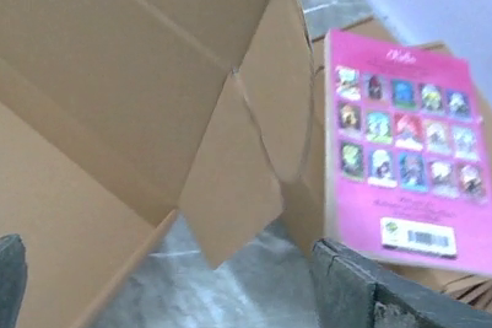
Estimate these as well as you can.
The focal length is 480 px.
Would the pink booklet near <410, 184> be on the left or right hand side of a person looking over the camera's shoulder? right
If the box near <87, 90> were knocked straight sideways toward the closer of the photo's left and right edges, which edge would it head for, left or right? left
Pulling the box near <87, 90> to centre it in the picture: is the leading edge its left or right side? right
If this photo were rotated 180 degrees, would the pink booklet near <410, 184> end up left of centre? yes
